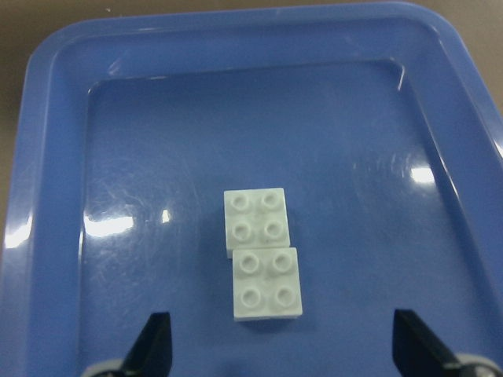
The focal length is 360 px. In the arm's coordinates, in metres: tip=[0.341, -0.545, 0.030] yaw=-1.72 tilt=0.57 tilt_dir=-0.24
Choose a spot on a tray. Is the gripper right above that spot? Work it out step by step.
Tray: pixel (357, 107)
Going straight down, the gripper lands at: (274, 329)
Error right in the image ≈ 0.060 m
Error up in the image ≈ 0.137 m
Image right, in the arm's axes = (cos(yaw), sin(yaw)) = (cos(-1.72), sin(-1.72)) = (-0.149, -0.989)
Image up, in the arm's axes = (-sin(yaw), cos(yaw)) = (0.989, -0.149)
Move = error right × image right + error up × image up = 0.060 × (-0.149, -0.989) + 0.137 × (0.989, -0.149) = (0.127, -0.080) m
Target = tip + move = (0.341, -0.545) + (0.127, -0.080) = (0.468, -0.625) m
Length of the move = √(0.127² + (-0.080)²) = 0.150 m
Lined up (within 0.02 m)? 0.150 ≥ 0.02, so no
